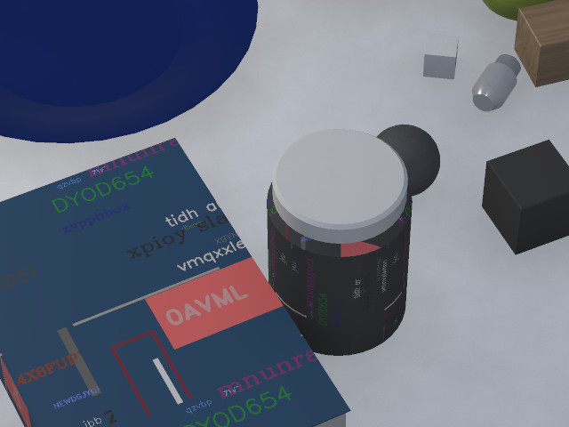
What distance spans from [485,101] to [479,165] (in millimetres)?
43

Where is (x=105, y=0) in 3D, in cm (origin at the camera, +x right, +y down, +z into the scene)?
(-11.6, -13.8, 125.9)

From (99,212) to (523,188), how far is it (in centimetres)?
24.1

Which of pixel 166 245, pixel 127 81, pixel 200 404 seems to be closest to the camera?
pixel 200 404

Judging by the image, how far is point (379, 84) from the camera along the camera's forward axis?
3.977 ft

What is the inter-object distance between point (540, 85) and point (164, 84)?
0.23 metres

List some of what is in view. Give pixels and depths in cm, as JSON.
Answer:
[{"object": "cube", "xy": [440, 56], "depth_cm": 120.1}, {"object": "jar", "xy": [340, 239], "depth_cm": 99.7}]

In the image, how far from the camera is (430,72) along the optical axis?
3.980 feet

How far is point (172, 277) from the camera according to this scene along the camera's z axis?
3.497 ft

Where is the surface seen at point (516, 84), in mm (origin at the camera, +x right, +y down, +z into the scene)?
(145, -80, 1211)

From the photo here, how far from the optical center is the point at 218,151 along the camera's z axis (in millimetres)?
1176

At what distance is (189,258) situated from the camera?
107.5 centimetres

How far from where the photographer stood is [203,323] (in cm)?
104.5

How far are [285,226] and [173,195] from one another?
11.4 centimetres

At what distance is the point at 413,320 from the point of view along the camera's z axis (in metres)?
1.09

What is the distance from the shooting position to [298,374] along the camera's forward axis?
1023 mm

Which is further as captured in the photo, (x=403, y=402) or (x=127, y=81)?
(x=127, y=81)
